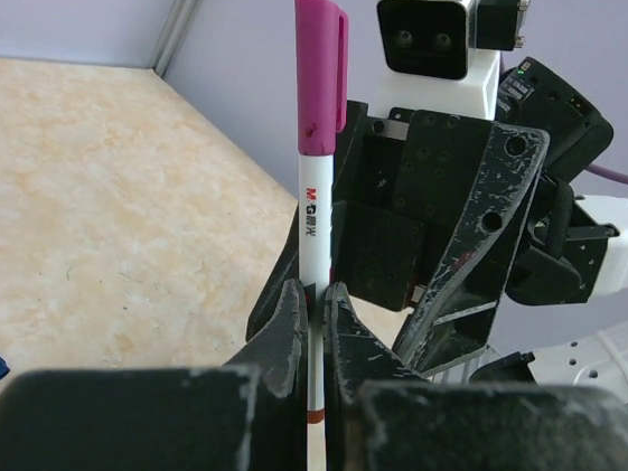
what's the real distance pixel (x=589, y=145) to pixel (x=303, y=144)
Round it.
The distance separating pixel (x=589, y=145) and pixel (x=303, y=144) is roughly 21 cm.

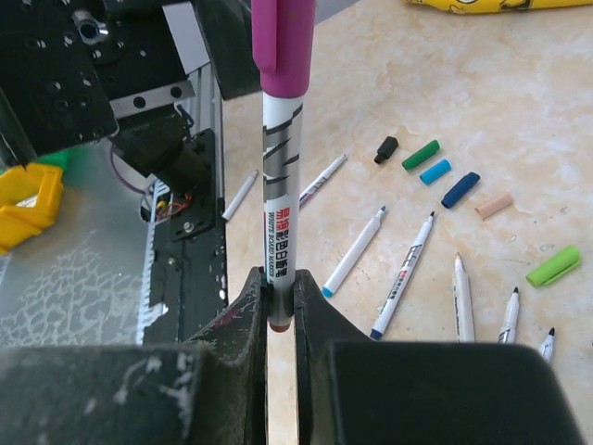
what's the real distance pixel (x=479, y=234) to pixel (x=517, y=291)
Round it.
The distance separating pixel (x=479, y=234) and pixel (x=517, y=291) is roughly 6 cm.

